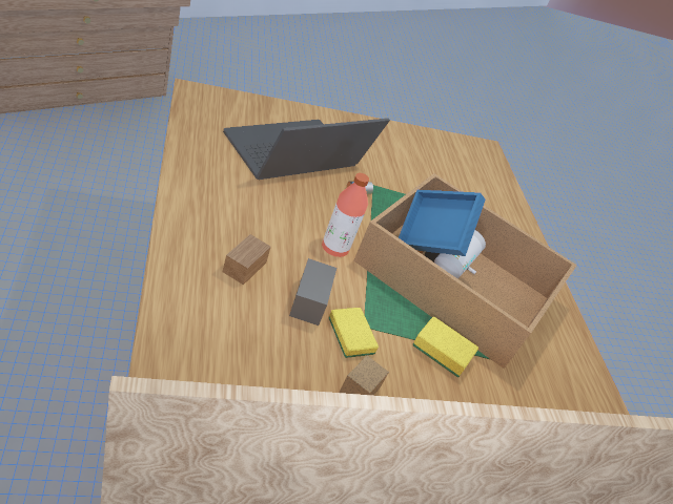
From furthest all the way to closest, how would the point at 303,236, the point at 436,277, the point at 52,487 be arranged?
the point at 52,487 → the point at 303,236 → the point at 436,277

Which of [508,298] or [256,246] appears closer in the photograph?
[256,246]

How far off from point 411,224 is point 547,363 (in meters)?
0.425

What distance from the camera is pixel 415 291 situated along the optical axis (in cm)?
139.1

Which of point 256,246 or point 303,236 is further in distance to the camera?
point 303,236

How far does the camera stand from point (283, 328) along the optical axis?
4.139 ft

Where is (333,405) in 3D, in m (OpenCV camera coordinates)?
(-0.003, 0.189, 0.788)

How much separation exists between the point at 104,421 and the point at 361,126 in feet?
3.626

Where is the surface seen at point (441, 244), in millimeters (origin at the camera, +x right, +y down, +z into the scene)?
(228, -17, 1401)

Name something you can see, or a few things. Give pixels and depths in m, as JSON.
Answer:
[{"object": "sponge", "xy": [445, 347], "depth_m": 1.293}, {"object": "laptop", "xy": [303, 145], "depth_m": 1.515}, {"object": "box", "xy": [365, 378], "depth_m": 1.158}, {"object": "block", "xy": [246, 258], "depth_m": 1.299}]

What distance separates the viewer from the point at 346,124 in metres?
1.514

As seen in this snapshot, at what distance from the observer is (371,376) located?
1.165m

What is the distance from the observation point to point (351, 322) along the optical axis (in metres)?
1.287

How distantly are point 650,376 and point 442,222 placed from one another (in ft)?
5.543

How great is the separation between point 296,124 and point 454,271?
675mm

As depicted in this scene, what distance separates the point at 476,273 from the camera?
154.3 cm

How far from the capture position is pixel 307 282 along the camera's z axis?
1.277 m

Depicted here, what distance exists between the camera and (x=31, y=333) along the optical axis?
1.974 metres
